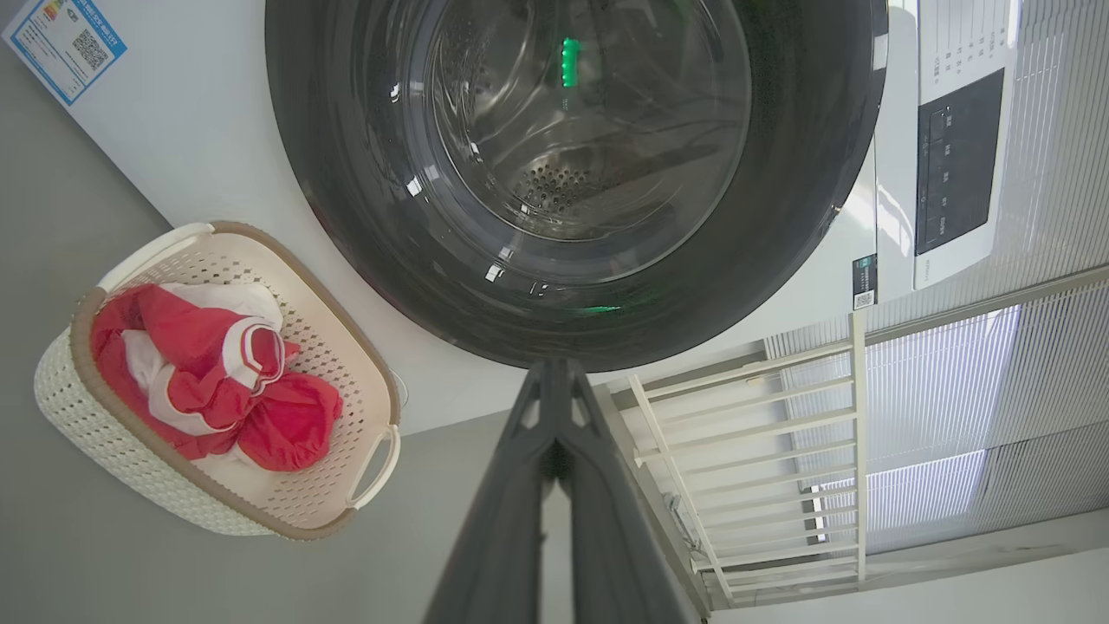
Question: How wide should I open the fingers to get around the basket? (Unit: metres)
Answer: About 0.280 m.

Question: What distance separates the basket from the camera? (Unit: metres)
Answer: About 0.336 m.

